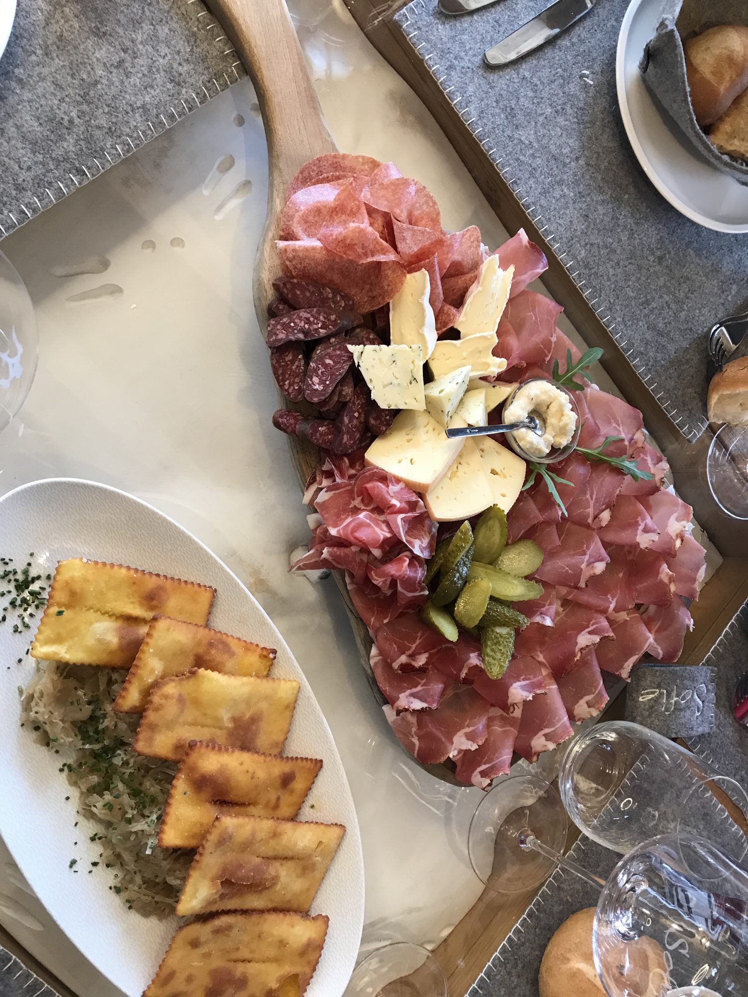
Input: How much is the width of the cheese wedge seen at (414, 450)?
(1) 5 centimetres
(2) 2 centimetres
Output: 1
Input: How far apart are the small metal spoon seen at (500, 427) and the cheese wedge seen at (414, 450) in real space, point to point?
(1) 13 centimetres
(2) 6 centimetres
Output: 2
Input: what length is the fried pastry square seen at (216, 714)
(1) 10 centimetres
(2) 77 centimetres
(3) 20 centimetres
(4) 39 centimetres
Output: 1
